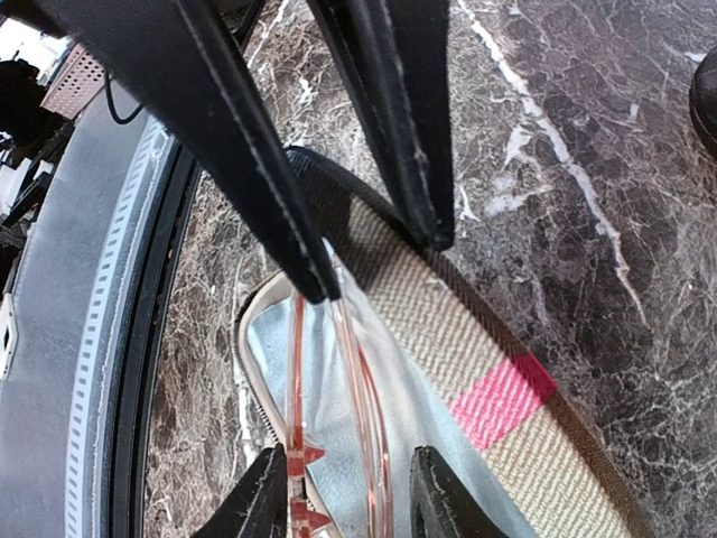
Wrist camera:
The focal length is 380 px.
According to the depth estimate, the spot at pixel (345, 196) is 7.8 cm from the camera.
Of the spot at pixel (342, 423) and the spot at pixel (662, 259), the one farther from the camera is the spot at pixel (342, 423).
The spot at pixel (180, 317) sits 21.1 cm from the camera.
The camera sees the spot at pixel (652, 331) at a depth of 9.7 cm.
